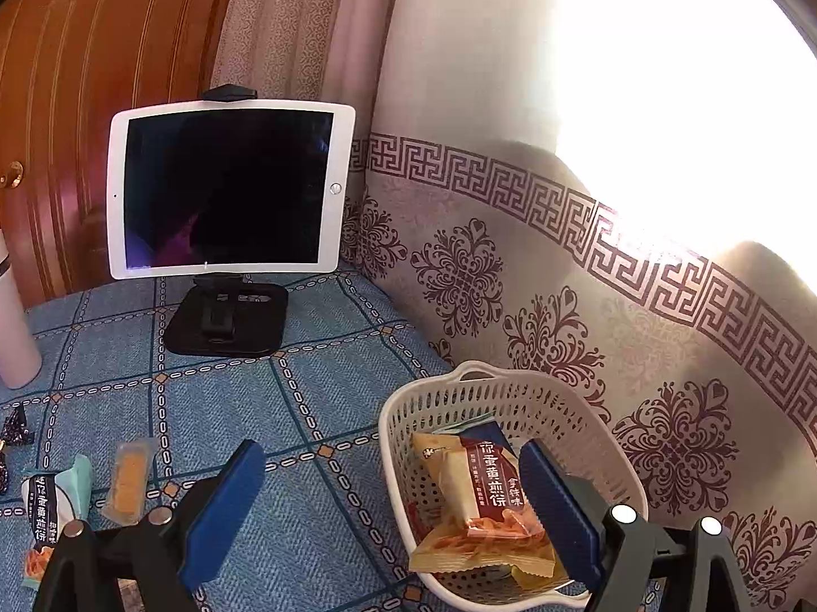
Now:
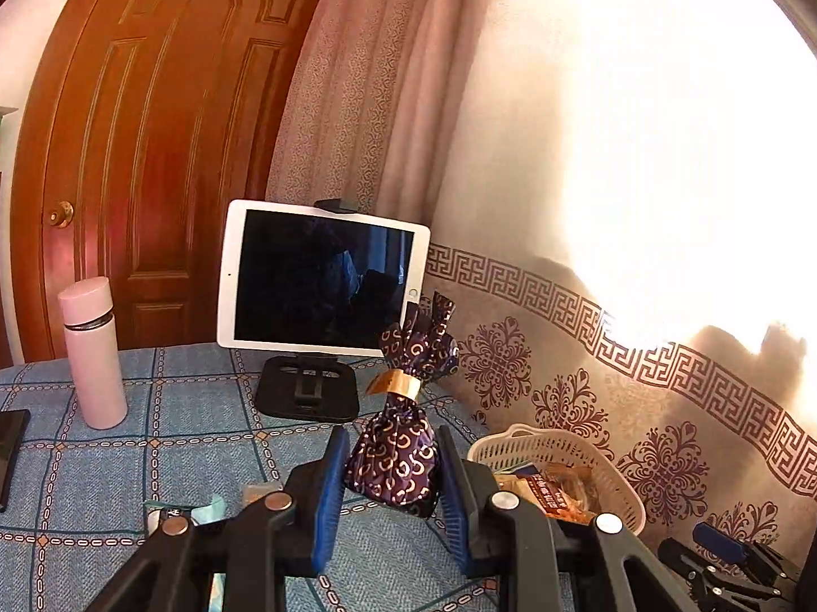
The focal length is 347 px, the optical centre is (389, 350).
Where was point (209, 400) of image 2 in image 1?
[119, 342]
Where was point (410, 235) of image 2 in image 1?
[328, 117]
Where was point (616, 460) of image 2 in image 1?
[614, 423]
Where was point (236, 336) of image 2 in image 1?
[128, 265]
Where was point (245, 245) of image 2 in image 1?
[129, 159]
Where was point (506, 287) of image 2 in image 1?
[470, 181]
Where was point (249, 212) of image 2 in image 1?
[132, 122]
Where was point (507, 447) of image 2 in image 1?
[454, 394]
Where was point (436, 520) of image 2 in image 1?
[347, 494]
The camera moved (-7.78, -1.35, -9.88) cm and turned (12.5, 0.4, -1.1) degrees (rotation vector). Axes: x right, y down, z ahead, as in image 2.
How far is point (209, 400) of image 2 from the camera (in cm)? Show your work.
In image 1: (119, 342)
Lens distortion: too large to triangulate
Estimated depth ≈ 39.4 cm
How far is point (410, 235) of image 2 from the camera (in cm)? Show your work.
In image 1: (328, 117)
Lens distortion: too large to triangulate
Estimated depth ≈ 39.3 cm
